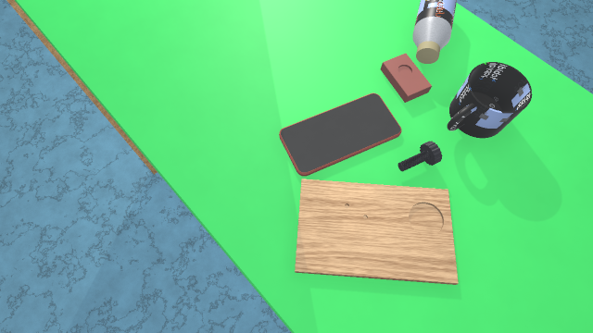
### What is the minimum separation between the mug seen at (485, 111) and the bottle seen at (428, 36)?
5.0 centimetres.

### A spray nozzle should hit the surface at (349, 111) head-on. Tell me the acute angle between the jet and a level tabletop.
90 degrees.

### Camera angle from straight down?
25 degrees.

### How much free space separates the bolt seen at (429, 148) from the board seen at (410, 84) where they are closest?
7.0 centimetres.

